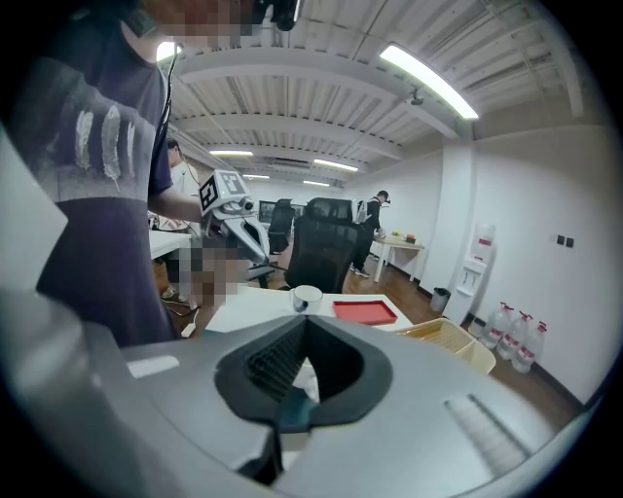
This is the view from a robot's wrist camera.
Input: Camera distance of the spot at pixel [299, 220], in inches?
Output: 41.6 in
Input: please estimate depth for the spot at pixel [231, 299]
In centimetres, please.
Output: 42.3 cm
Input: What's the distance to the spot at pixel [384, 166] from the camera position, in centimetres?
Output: 352.5 cm
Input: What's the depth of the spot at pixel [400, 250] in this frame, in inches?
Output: 114.7 in
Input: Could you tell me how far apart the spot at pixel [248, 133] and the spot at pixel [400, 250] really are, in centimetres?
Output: 467.1 cm
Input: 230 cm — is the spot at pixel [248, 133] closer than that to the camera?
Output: No
